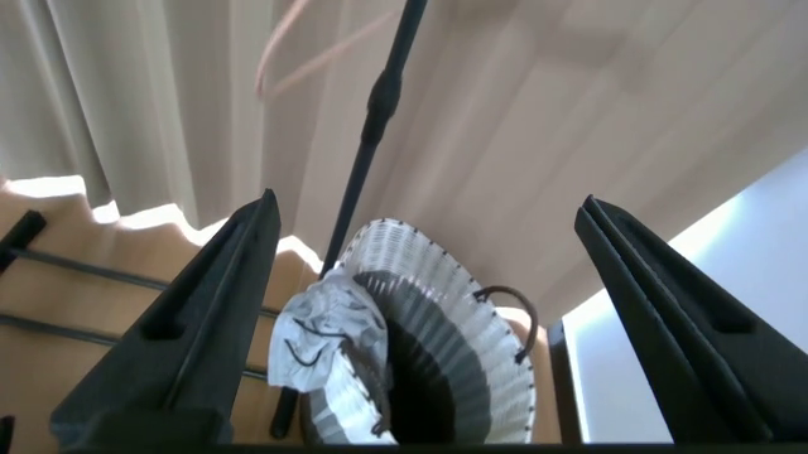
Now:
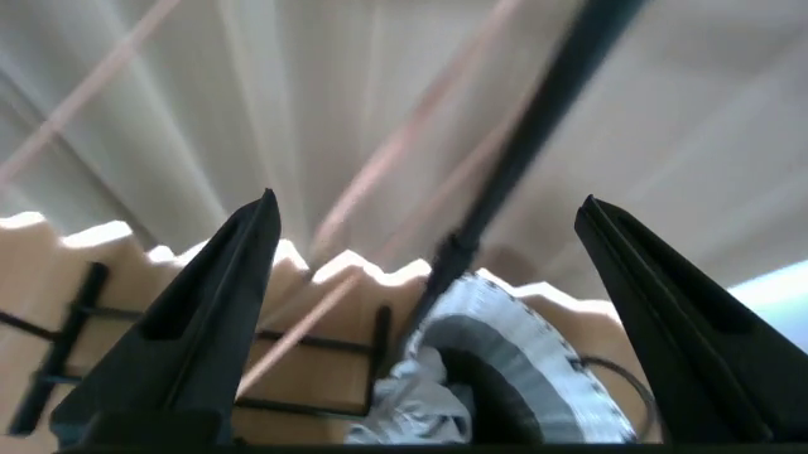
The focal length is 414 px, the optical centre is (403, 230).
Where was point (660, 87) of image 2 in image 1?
[546, 87]
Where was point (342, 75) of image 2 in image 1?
[312, 34]
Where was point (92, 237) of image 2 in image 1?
[40, 188]
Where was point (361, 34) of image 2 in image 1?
[330, 0]
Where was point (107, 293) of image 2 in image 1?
[41, 240]
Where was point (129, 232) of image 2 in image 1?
[82, 190]
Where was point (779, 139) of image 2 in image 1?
[630, 140]
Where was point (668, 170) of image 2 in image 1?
[559, 166]
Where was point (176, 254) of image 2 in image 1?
[122, 216]
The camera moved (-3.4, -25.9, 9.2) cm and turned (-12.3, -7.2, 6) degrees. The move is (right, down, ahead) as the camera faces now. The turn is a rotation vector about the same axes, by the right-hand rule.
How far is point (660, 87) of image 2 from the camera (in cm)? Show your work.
Match in image 1: (546, 87)
Lens distortion: small
Corrected for the turn = (546, 87) rotated by (12.3, 7.2, -6) degrees = (604, -55)
Shift in y = -55 - 87 = -142 px
Pixels from centre = -55 - 230 = -285 px
Depth = (focal length * move down - pixels from centre * move ahead) / shift = (414 * (-25.9) - (-285) * 9.2) / (-142) = (-10722.6 - (-2622)) / (-142) = -8100.6 / (-142) = 57.0 cm
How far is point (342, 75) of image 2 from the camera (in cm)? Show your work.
Match in image 1: (312, 34)
Lens distortion: small
Corrected for the turn = (312, 34) rotated by (12.3, 7.2, -6) degrees = (330, -72)
Shift in y = -72 - 75 = -147 px
Pixels from centre = -72 - 230 = -302 px
Depth = (focal length * move down - pixels from centre * move ahead) / shift = (414 * (-25.9) - (-302) * 9.2) / (-147) = (-10722.6 - (-2778.4)) / (-147) = -7944.2 / (-147) = 54.0 cm
